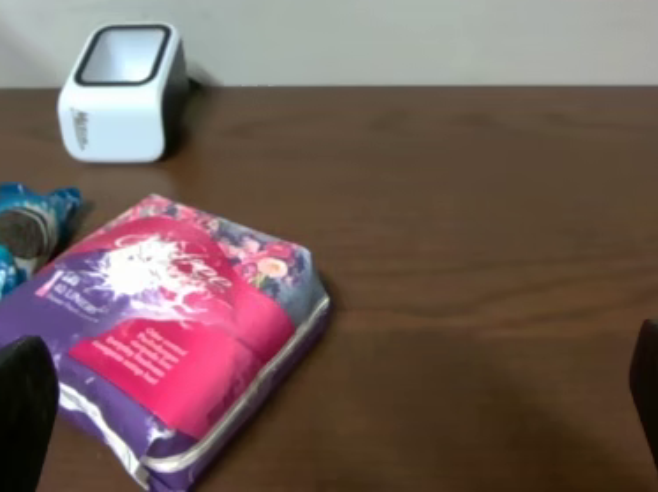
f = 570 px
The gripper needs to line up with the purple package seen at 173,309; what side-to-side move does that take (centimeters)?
7.1 cm to the left
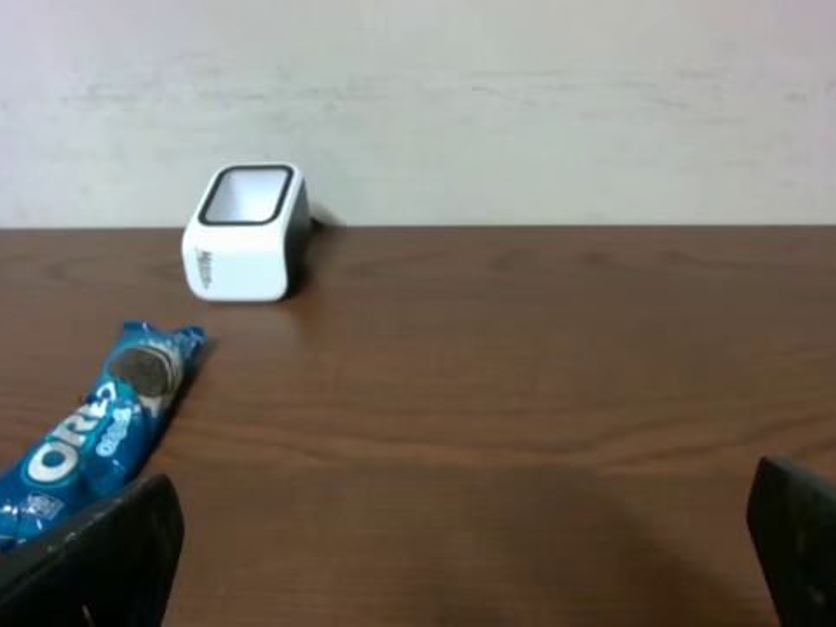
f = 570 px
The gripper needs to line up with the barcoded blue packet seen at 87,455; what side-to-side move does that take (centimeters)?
19.7 cm to the left
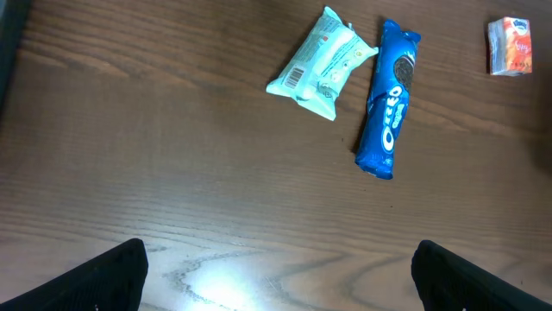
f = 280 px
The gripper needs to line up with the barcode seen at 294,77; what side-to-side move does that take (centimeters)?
1.8 cm to the right
